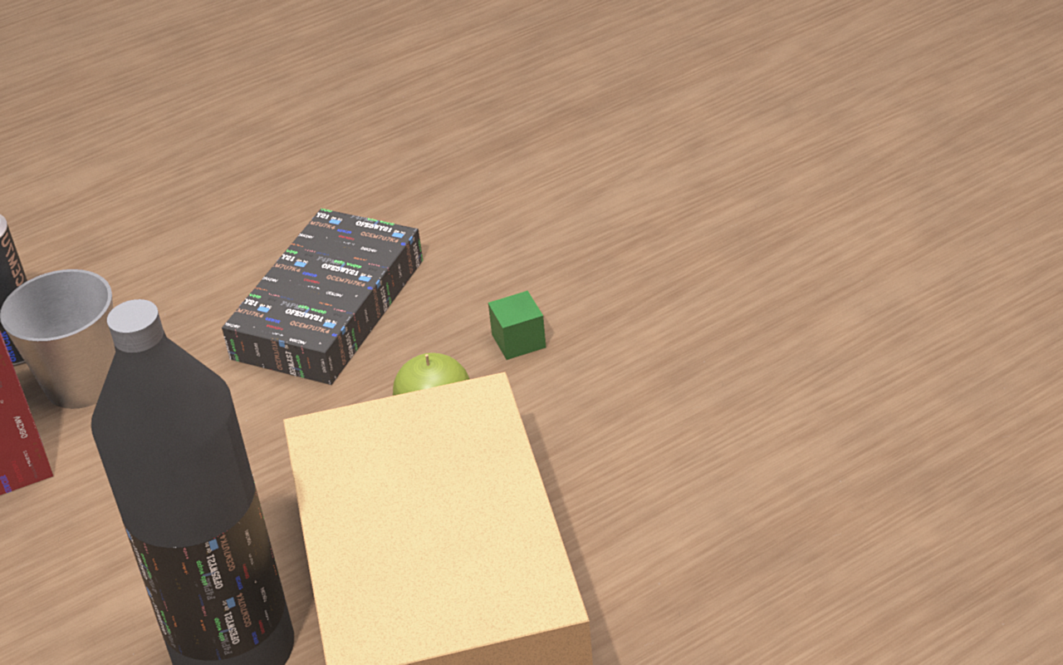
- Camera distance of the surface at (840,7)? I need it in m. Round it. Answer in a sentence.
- The camera sees the surface at (840,7) at a depth of 1.8 metres.
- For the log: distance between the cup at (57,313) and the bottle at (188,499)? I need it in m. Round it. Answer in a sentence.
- The vector from the cup at (57,313) to the bottle at (188,499) has a length of 0.4 metres.
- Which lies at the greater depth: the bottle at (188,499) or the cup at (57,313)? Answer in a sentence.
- Between the bottle at (188,499) and the cup at (57,313), the object deeper in the scene is the cup.
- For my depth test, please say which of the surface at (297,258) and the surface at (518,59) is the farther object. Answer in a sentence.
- Of the surface at (297,258) and the surface at (518,59), the more distant from the viewpoint is the surface at (518,59).
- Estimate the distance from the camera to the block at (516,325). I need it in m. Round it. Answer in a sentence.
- Relative to the camera, the block at (516,325) sits at a depth of 1.4 metres.
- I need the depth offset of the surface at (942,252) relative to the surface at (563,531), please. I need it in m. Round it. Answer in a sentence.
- Depth-wise, the surface at (942,252) exceeds the surface at (563,531) by 0.2 metres.
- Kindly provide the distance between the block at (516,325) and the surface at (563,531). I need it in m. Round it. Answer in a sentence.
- As the crow flies, the block at (516,325) to the surface at (563,531) is 0.2 metres.
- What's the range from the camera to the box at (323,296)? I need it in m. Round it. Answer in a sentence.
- The distance between the lens and the box at (323,296) is 1.4 metres.
